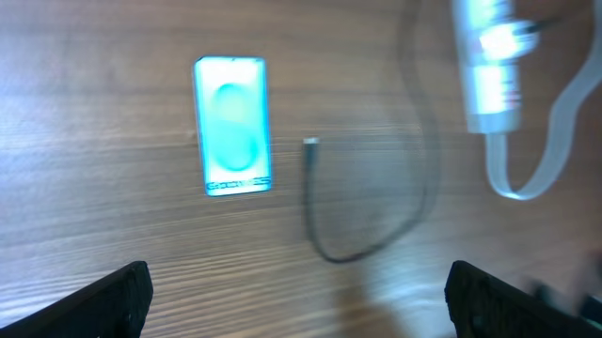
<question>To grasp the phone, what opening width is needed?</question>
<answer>76 millimetres.</answer>
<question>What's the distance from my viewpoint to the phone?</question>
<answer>324 millimetres.</answer>
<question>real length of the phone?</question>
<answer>147 millimetres.</answer>
